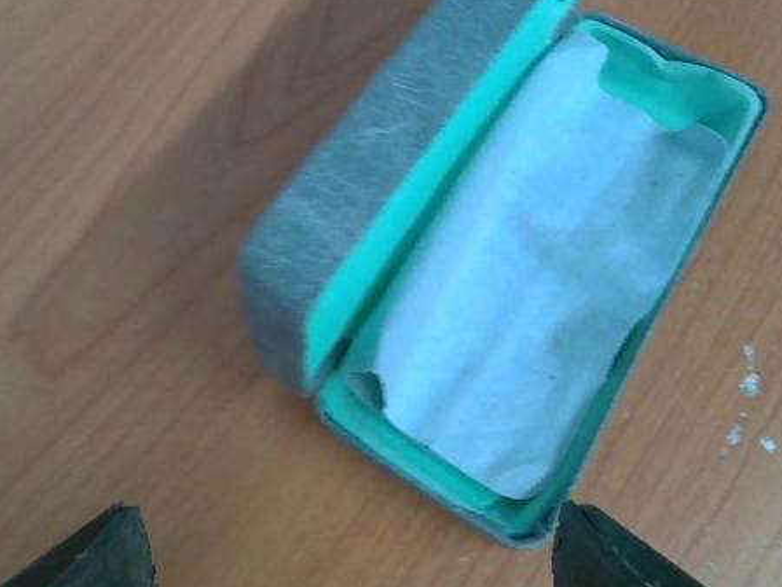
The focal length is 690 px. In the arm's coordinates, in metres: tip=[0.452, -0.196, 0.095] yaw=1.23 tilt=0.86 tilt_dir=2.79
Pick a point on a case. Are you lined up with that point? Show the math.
Case: pixel (330, 243)
Going straight down, the gripper lands at: (347, 577)
Error right in the picture: about -0.003 m
Error up in the picture: about 0.048 m
Picture right, in the arm's axes = (cos(yaw), sin(yaw)) = (cos(1.23), sin(1.23)) = (0.334, 0.942)
Picture up, in the arm's axes = (-sin(yaw), cos(yaw)) = (-0.942, 0.334)
Move = error right * picture right + error up * picture up = -0.003 * (0.334, 0.942) + 0.048 * (-0.942, 0.334) = (-0.046, 0.013) m
Goal = tip + move = (0.452, -0.196) + (-0.046, 0.013) = (0.406, -0.183) m
Distance to move = sqrt((-0.046)^2 + 0.013^2) = 0.048 m
Lined up (within 0.02 m)? 0.048 >= 0.02, so no
